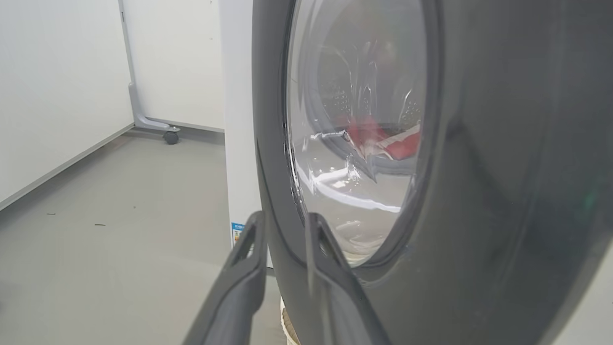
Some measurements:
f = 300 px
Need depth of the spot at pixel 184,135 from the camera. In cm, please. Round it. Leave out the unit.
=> 116
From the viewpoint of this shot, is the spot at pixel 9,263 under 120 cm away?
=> yes
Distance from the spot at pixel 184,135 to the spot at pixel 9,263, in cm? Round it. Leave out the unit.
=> 68
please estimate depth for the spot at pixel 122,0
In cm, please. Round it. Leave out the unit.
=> 89
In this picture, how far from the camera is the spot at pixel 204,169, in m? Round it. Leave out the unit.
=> 1.00
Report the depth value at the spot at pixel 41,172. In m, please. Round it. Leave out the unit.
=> 0.74
